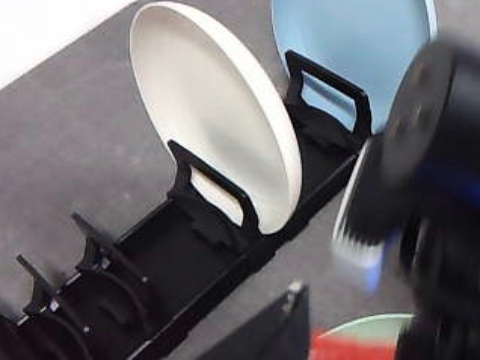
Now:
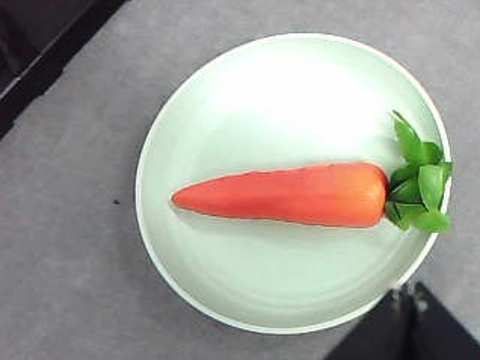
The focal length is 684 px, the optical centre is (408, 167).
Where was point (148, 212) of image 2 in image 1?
out of view
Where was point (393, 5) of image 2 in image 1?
out of view
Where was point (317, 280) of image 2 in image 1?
out of view
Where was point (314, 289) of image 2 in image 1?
out of view
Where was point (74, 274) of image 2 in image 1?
out of view
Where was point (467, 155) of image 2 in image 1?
out of view
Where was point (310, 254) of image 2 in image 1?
out of view
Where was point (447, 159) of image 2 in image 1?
out of view
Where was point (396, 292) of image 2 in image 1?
on the gripper
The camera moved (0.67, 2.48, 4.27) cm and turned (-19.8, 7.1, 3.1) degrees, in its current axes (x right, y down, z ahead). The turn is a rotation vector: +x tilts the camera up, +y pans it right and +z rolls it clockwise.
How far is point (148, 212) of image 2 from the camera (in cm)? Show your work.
In image 1: out of view, so can't triangulate
Depth ≈ 43.7 cm
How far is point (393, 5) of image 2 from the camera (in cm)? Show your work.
In image 1: out of view, so can't triangulate
Depth ≈ 50.4 cm
